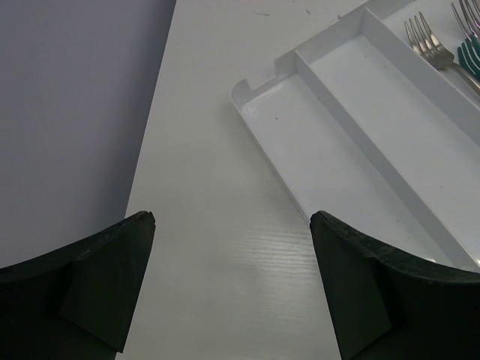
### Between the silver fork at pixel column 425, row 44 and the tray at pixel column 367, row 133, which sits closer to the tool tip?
The tray

